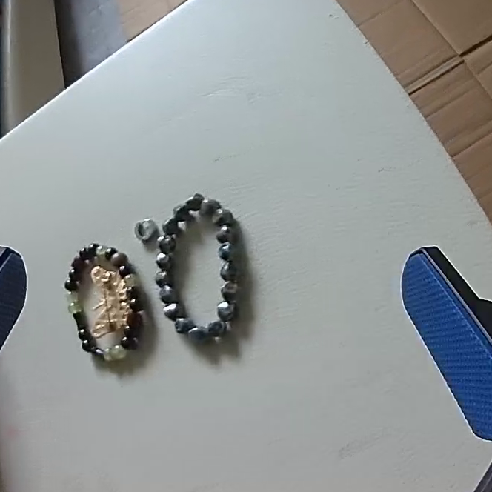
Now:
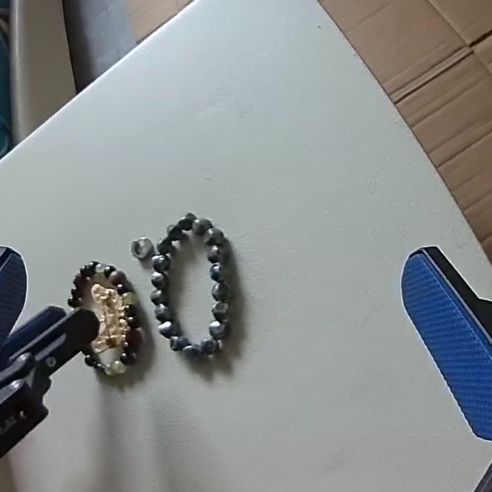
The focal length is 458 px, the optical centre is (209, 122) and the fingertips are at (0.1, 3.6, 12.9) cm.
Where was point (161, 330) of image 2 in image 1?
[165, 312]
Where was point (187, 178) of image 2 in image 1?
[194, 160]
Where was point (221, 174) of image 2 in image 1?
[231, 156]
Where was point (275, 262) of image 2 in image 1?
[286, 245]
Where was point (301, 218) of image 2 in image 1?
[313, 199]
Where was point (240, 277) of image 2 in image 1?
[249, 258]
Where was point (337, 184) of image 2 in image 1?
[350, 168]
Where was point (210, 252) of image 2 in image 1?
[219, 232]
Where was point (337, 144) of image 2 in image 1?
[350, 129]
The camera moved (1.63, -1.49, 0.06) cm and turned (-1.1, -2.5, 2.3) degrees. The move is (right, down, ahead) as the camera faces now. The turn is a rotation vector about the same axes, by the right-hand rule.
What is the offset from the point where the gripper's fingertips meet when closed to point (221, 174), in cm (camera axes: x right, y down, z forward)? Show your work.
Match in image 1: (231, 156)
Lens distortion: small
Without the rotation = (231, 156) rotated by (1.1, 2.5, -2.3) degrees = (252, 146)
Disparity in x = 252 - 221 = 31 px
Pixels from centre = 252 - 209 = 43 px
Depth = (focal length * move right - pixels from centre * move ahead) / disparity = (458 * 1.63 - 43 * 0.06) / 31 = (746.54 - 2.58) / 31 = 743.96 / 31 = 24.0 cm
Right of the camera = (x - centre x) * depth / focal length = (221 - 209) * 24.0 / 458 = 0.6 cm
Down from the camera = (y - centre y) * depth / focal length = (174 - 122) * 24.0 / 458 = 2.7 cm
From the fingertips = (right, down, depth) - fingertips = (0.6, 2.7, 24.0) - (0.1, 3.6, 12.9) = (0.5, -0.9, 11.1) cm
Would closing now pinch that exact spot? no
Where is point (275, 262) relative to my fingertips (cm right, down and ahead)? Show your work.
Match in image 1: (286, 245)
Lens distortion: small
Without the rotation = (286, 245) rotated by (1.1, 2.5, -2.3) degrees = (311, 233)
Disparity in x = 311 - 275 = 36 px
Pixels from centre = 311 - 209 = 102 px
Depth = (focal length * move right - pixels from centre * move ahead) / disparity = (458 * 1.63 - 102 * 0.06) / 36 = (746.54 - 6.12) / 36 = 740.42 / 36 = 20.6 cm
Right of the camera ~ 3.1 cm
Down from the camera ~ 6.6 cm
From the fingertips = (right, down, depth) - fingertips = (3.1, 6.6, 20.6) - (0.1, 3.6, 12.9) = (3.0, 3.0, 7.7) cm
Would closing now pinch that exact spot? no
